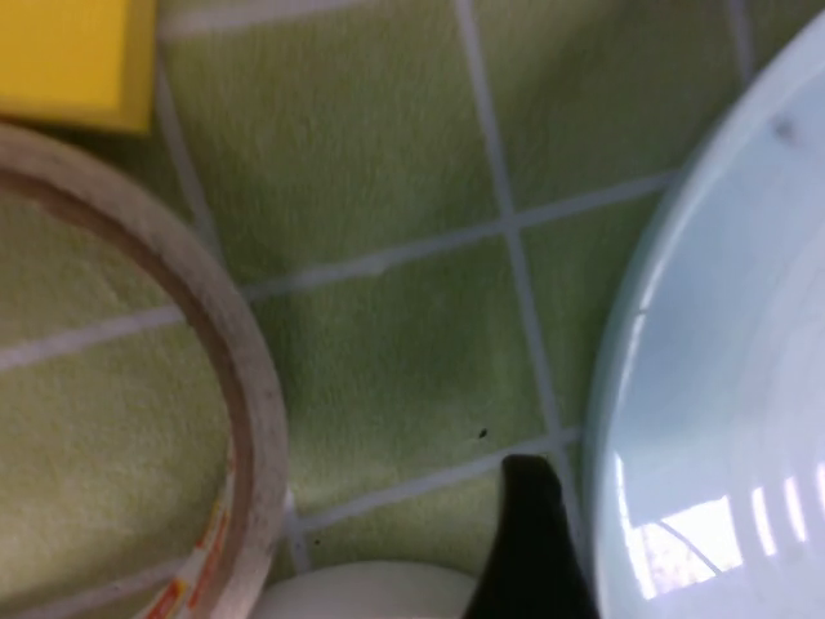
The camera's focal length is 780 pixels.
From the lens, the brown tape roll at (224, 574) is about 4.6 in away.
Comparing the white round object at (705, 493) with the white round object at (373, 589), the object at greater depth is the white round object at (705, 493).
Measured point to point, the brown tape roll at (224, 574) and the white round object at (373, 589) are 1.0 in apart.
